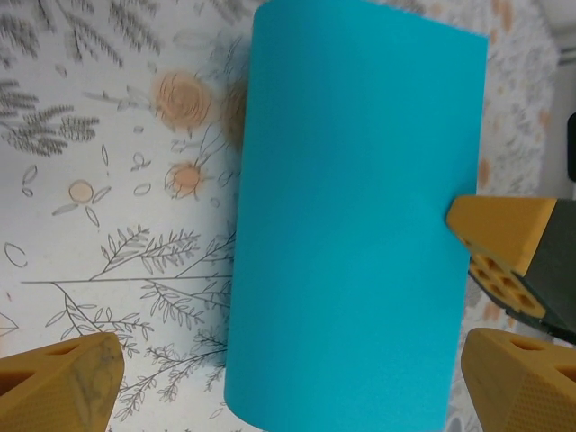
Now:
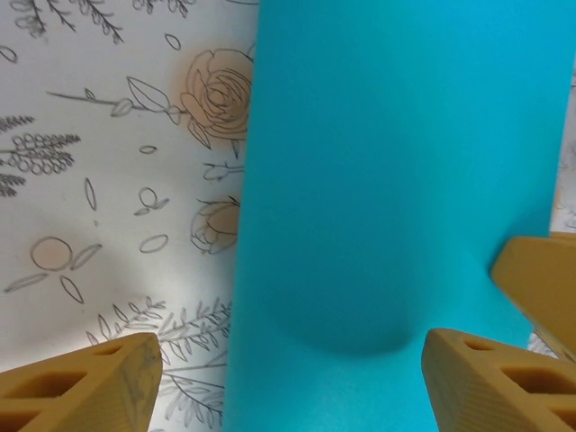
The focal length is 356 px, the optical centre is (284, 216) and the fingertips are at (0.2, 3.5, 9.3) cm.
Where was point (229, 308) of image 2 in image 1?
[189, 236]
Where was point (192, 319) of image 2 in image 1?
[166, 242]
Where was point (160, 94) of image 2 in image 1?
[145, 97]
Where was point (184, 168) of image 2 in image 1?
[160, 143]
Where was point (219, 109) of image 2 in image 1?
[179, 107]
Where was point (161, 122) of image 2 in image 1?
[146, 114]
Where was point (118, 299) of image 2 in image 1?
[120, 225]
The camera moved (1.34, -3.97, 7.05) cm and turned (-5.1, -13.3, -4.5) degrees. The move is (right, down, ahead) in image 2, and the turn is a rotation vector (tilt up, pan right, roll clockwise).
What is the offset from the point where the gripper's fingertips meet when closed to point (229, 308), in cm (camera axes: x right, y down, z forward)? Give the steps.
Match in image 1: (189, 236)
Lens distortion: small
With the camera's turn undone = (189, 236) rotated by (5.1, 13.3, 4.5) degrees = (274, 200)
Parallax in y = 200 - 308 = -108 px
Pixels from centre = 200 - 216 = -16 px
Depth = (focal length * move down - pixels from centre * move ahead) / parallax = (356 * (-3.97) - (-16) * 7.05) / (-108) = (-1413.32 - (-112.8)) / (-108) = -1300.52 / (-108) = 12.0 cm
Right of the camera = (x - centre x) * depth / focal length = (229 - 284) * 12.0 / 356 = -1.9 cm
Down from the camera = (y - centre y) * depth / focal length = (308 - 216) * 12.0 / 356 = 3.1 cm
Offset = (right, down, depth) - fingertips = (-1.9, 3.1, 12.0) - (0.2, 3.5, 9.3) = (-2.1, -0.4, 2.7) cm
Would closing now pinch that exact spot? no
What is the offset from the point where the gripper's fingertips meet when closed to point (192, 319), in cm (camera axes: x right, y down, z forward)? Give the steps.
Match in image 1: (166, 242)
Lens distortion: small
With the camera's turn undone = (166, 242) rotated by (5.1, 13.3, 4.5) degrees = (252, 204)
Parallax in y = 204 - 319 = -115 px
Pixels from centre = 204 - 216 = -12 px
Depth = (focal length * move down - pixels from centre * move ahead) / parallax = (356 * (-3.97) - (-12) * 7.05) / (-115) = (-1413.32 - (-84.6)) / (-115) = -1328.72 / (-115) = 11.6 cm
Right of the camera = (x - centre x) * depth / focal length = (192 - 284) * 11.6 / 356 = -3.0 cm
Down from the camera = (y - centre y) * depth / focal length = (319 - 216) * 11.6 / 356 = 3.4 cm
Offset = (right, down, depth) - fingertips = (-3.0, 3.4, 11.6) - (0.2, 3.5, 9.3) = (-3.2, -0.1, 2.3) cm
Would closing now pinch that exact spot? no
